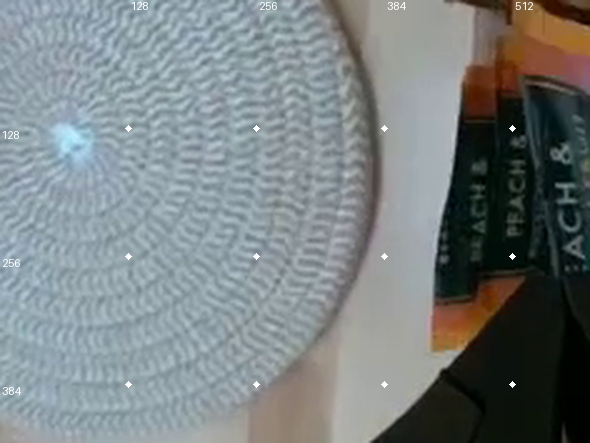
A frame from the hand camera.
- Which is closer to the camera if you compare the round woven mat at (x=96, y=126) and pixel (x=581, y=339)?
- pixel (x=581, y=339)
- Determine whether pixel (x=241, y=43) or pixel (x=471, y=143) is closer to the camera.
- pixel (x=471, y=143)
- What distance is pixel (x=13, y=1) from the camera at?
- 286 millimeters
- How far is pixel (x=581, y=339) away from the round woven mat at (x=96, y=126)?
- 222 millimeters
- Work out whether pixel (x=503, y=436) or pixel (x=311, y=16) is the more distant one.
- pixel (x=311, y=16)
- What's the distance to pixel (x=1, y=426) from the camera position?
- 321 millimeters
